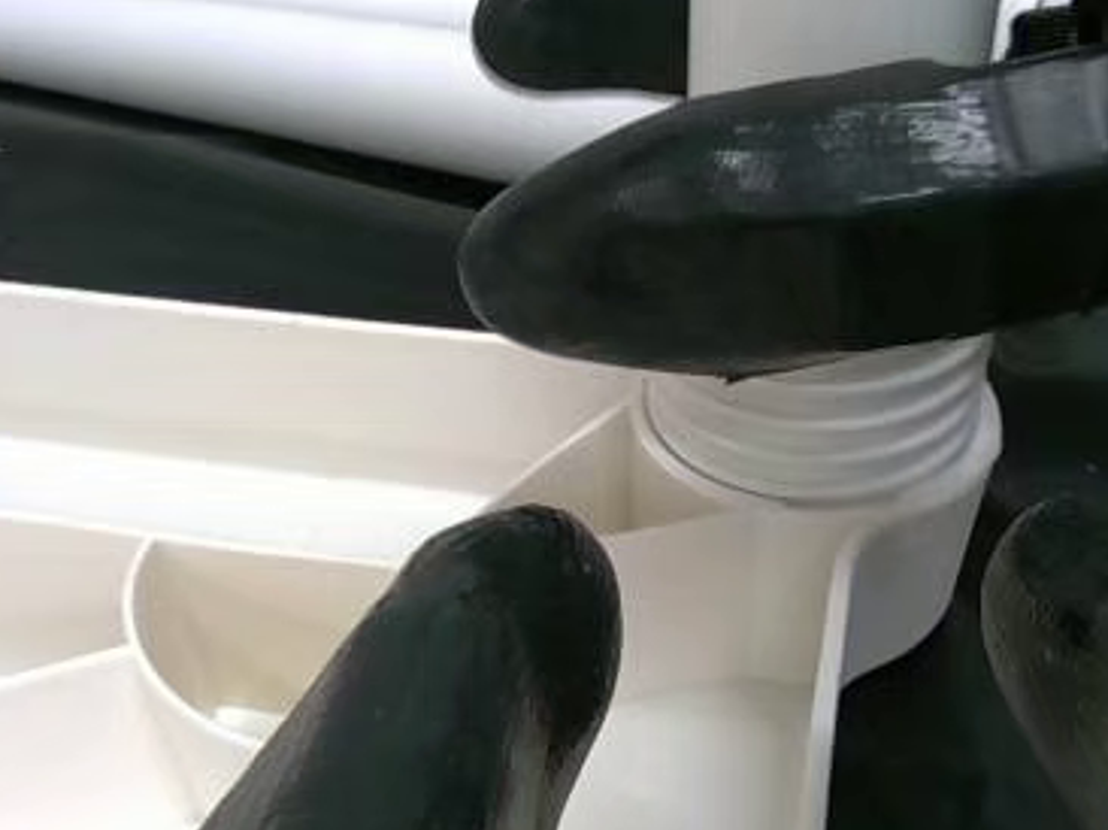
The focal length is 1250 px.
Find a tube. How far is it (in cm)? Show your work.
Location: (398, 92)
Opposite edges: (175, 112), (197, 2)
Apparent size = sqrt((197 - 175)^2 + (112 - 2)^2) = 112 px
Physical size: about 2.9 cm
Distance = focal length * physical size / apparent size = 1250 * 2.9 / 112 = 32.4 cm
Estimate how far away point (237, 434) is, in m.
0.22
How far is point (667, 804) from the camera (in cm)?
17.6
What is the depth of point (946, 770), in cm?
19.5
